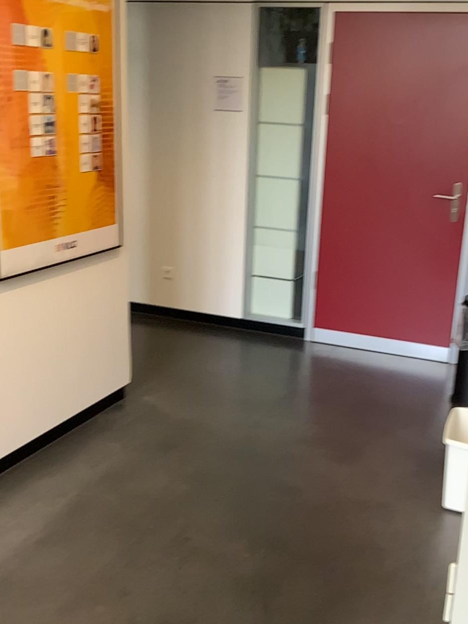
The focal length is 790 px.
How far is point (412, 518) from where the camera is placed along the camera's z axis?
10.4ft

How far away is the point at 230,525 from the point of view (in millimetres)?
3063

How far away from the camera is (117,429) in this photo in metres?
3.86

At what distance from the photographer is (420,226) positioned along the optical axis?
16.1ft

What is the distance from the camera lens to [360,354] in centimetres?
494

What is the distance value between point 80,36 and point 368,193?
2156 millimetres

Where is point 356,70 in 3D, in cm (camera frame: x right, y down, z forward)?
(76, -149, 489)

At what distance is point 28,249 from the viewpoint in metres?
3.36

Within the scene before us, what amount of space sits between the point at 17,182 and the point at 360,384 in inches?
90.4

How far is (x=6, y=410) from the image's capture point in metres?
3.39

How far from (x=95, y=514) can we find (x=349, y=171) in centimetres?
281

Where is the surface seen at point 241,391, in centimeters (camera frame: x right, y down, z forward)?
(4, 44, 438)

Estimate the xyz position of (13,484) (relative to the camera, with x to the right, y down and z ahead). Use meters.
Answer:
(-0.91, 0.72, 3.33)

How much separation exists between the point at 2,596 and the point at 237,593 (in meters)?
0.76

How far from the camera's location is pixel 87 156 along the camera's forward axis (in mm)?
3652

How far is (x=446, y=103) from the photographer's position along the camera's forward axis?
474 centimetres

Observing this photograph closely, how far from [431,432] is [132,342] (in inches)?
73.9

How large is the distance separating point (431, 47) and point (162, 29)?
1.65 m
